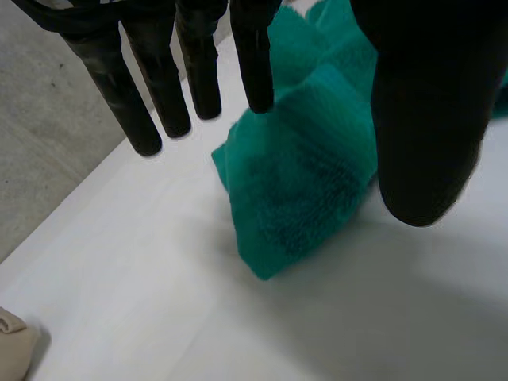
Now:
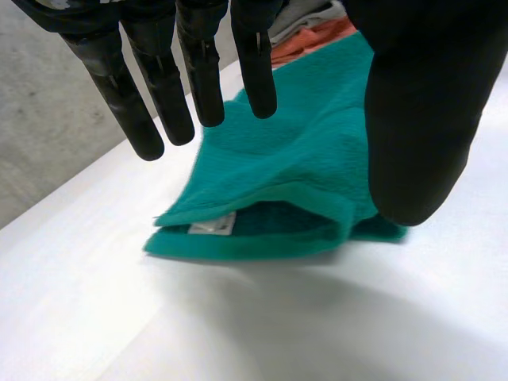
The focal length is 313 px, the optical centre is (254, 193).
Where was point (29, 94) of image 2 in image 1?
[59, 66]
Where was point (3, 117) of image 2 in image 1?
[38, 93]
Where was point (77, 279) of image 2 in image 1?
[146, 233]
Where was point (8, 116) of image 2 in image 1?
[43, 91]
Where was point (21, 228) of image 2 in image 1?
[75, 202]
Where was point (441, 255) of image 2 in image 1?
out of view
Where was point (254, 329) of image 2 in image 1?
[383, 245]
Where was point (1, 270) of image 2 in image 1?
[66, 240]
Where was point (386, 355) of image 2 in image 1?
out of view
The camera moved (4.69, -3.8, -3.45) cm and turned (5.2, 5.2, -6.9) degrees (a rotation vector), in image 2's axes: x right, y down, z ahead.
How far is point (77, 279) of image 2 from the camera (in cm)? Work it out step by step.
In image 1: (146, 233)
Lens distortion: small
Without the rotation = (146, 233) rotated by (-5.2, -5.2, 6.9) degrees = (105, 248)
Disparity in y = 248 − 279 = -31 px
Pixels from centre = 248 − 193 = 55 px
Depth = (focal length × move down − pixels from centre × move ahead) ÷ disparity = (313 × (-3.8) − 55 × (-3.45)) ÷ (-31) = (-1189.4 − (-189.75)) ÷ (-31) = -999.65 ÷ (-31) = 32.2 cm
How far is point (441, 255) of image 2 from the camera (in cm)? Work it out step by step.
In image 1: out of view, so can't triangulate
Estimated depth ≈ 18.7 cm
